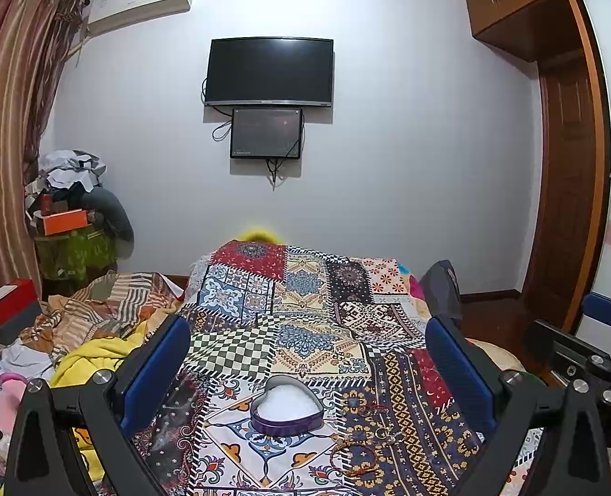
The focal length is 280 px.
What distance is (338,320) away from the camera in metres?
0.775

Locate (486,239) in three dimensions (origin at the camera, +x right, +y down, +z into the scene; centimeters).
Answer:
(134.8, -5.1, 178.6)

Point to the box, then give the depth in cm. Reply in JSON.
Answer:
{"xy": [287, 410], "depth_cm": 35.5}

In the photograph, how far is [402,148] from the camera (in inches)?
62.25

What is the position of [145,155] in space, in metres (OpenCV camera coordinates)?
(-1.011, -0.575, 1.503)

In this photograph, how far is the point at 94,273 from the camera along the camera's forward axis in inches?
42.60

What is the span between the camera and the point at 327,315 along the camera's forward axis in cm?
79.2

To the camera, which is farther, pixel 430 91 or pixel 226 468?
pixel 430 91

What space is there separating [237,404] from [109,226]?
162.9 cm

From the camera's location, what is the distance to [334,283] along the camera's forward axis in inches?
35.68

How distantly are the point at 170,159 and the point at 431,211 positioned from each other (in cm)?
168.7

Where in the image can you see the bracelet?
[353, 455]

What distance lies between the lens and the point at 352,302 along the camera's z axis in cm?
85.0

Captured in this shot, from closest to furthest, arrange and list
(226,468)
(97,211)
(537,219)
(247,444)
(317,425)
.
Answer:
(226,468) → (247,444) → (317,425) → (97,211) → (537,219)

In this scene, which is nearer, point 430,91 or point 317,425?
point 317,425

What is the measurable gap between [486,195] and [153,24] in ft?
8.648

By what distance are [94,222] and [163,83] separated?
0.955 m

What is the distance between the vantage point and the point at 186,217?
1.636m

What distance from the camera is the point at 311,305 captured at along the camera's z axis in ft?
2.680
